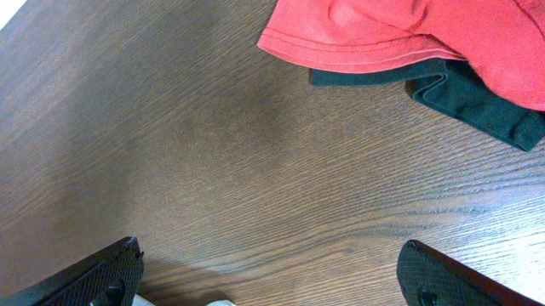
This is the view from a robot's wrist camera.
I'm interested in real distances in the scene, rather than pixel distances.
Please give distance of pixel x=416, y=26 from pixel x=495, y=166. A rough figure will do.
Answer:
About 4 inches.
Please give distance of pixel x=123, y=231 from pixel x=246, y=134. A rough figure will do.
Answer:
About 8 inches.
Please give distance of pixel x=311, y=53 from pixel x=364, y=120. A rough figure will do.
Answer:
About 3 inches.
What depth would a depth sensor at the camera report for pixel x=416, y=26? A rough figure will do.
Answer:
About 7 inches.
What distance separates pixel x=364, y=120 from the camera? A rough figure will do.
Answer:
About 8 inches.
